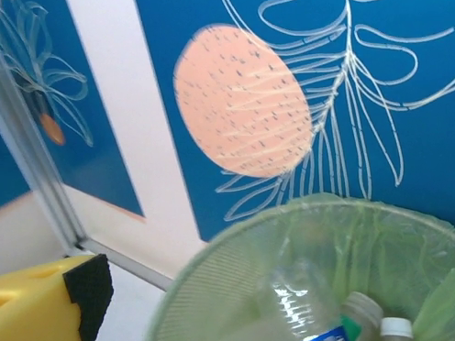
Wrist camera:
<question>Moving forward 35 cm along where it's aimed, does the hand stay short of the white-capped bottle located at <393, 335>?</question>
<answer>no</answer>
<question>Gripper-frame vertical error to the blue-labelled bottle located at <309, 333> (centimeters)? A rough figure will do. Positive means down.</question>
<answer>19</answer>
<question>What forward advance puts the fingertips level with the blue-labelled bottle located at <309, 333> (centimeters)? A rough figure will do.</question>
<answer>12</answer>
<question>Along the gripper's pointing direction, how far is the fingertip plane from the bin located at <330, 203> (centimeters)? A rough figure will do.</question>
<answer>21</answer>
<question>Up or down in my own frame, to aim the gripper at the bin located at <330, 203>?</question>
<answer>down</answer>
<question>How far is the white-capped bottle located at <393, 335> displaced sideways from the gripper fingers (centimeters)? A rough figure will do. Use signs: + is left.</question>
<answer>-11</answer>
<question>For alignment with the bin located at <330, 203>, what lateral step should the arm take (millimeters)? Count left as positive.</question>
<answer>-44</answer>
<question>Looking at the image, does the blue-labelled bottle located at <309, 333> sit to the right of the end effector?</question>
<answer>yes</answer>
